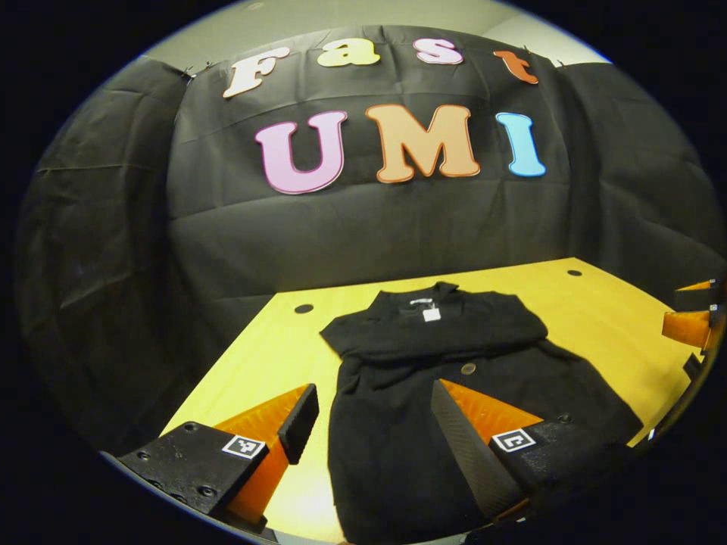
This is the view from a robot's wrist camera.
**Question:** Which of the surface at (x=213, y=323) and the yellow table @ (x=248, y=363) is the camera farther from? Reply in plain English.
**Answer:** Looks like the surface at (x=213, y=323).

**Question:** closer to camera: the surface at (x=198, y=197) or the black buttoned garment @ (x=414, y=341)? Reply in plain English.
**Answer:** That's the black buttoned garment @ (x=414, y=341).

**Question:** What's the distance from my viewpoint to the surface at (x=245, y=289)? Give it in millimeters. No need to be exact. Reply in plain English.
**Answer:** 756 millimetres or so.

